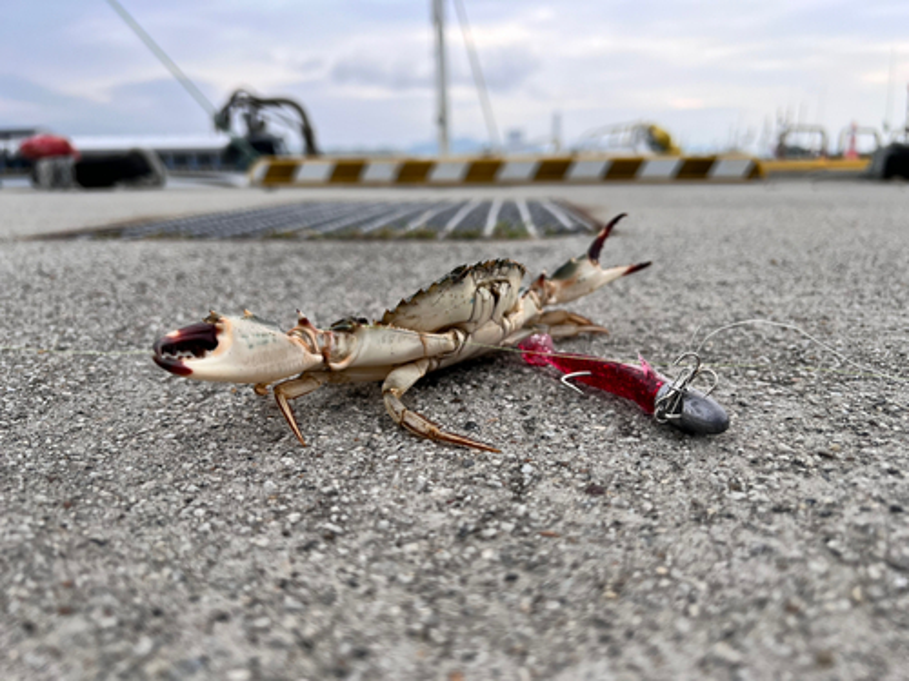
The distance from the camera to the red fishing lure is 37.7 cm.
The distance from the camera to the crab is 36.8 cm.
Of pixel (82, 523) and pixel (389, 362), the one farther from the camera is pixel (389, 362).
The camera is separated from pixel (557, 467) by 33.5 cm.
The distance from the camera to pixel (480, 513) is 31.2 cm.
